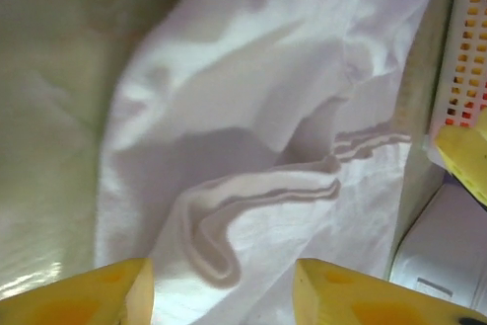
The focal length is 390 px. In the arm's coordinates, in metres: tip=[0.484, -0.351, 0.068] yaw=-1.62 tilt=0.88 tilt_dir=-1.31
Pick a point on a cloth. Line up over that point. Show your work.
Cloth: at (251, 153)
Spot straight below the gripper: (120, 199)
Error right in the image ≈ 0.060 m
Error up in the image ≈ 0.002 m
Image right, in the arm's axes = (cos(yaw), sin(yaw)) = (cos(-1.62), sin(-1.62)) = (-0.049, -0.999)
Image up, in the arm's axes = (-sin(yaw), cos(yaw)) = (0.999, -0.049)
Move = error right × image right + error up × image up = 0.060 × (-0.049, -0.999) + 0.002 × (0.999, -0.049) = (-0.001, -0.060) m
Goal = tip + move = (0.484, -0.351) + (-0.001, -0.060) = (0.483, -0.411) m
Length of the move = √((-0.001)² + (-0.060)²) = 0.060 m
Lined up to begin with (within 0.02 m)? 0.060 ≥ 0.02, so no
